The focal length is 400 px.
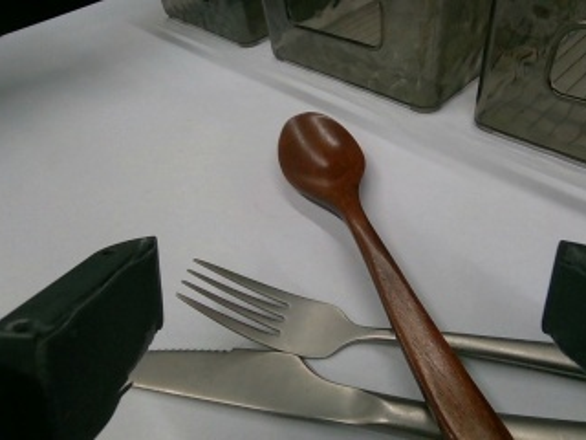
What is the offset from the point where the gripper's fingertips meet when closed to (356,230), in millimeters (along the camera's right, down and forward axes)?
(12, -2, 49)

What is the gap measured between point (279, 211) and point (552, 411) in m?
0.131

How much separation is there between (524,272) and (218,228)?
134 millimetres

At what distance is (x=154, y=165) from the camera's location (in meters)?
0.242

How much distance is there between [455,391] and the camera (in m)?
0.113

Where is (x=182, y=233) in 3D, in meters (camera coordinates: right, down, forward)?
(-0.054, 0.007, 0.198)

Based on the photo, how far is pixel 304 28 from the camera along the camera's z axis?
0.265 m

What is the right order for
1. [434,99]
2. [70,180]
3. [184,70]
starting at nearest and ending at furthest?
[434,99] < [70,180] < [184,70]

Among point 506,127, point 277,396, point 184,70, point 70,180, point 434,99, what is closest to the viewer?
point 277,396

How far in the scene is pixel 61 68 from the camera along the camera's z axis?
1.248 feet

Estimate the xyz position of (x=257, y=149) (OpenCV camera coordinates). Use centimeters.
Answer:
(-2.1, -4.1, 23.4)

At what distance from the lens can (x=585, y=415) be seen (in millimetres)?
111

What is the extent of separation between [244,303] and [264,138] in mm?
114

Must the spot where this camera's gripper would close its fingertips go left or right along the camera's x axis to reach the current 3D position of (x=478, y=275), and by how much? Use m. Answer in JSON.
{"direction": "right", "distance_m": 0.057}

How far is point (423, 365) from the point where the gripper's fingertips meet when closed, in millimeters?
47

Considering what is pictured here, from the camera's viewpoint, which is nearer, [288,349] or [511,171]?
[288,349]

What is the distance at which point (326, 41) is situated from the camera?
25.4 cm

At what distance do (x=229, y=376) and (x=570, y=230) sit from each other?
0.144m

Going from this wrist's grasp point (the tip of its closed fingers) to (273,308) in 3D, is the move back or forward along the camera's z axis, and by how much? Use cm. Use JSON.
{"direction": "forward", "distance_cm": 4.5}

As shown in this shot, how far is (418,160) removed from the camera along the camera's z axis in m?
0.201

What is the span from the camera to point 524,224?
0.161 metres

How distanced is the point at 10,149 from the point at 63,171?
2.69 inches

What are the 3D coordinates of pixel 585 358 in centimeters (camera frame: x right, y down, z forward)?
(5.8, 2.8, 7.6)

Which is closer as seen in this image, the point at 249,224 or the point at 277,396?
the point at 277,396

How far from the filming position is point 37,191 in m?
0.247

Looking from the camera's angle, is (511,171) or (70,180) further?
(70,180)

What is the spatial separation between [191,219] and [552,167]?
17.5 centimetres
